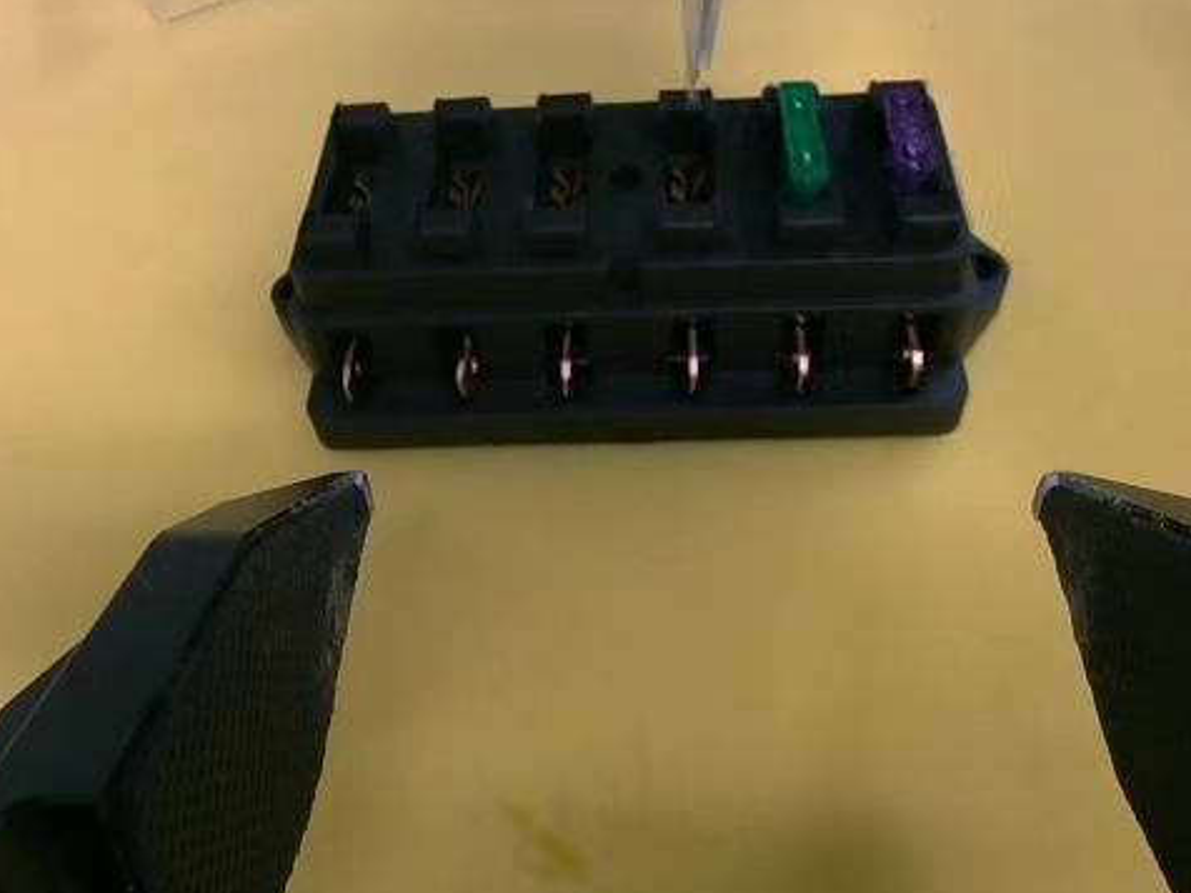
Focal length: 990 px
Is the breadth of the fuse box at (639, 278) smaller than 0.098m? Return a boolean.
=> true
